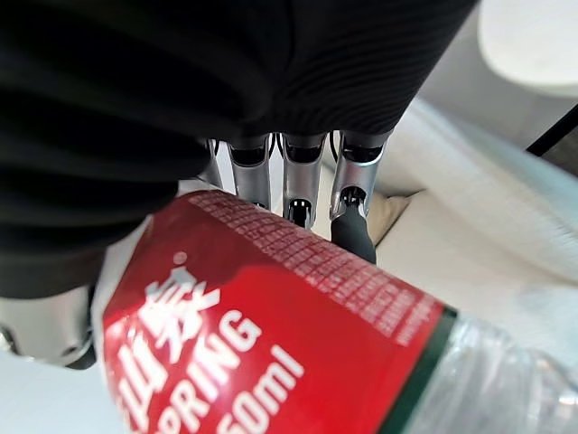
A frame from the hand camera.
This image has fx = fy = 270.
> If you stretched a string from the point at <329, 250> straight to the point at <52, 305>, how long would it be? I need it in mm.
My estimate is 72 millimeters.
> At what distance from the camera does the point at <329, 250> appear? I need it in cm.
Maybe 7.8 centimeters.
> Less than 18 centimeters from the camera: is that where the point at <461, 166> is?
no
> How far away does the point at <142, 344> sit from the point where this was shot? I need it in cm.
Maybe 6.6 centimeters.
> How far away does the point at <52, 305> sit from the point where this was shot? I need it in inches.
It's 2.6 inches away.
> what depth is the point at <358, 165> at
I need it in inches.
It's roughly 4.7 inches from the lens.
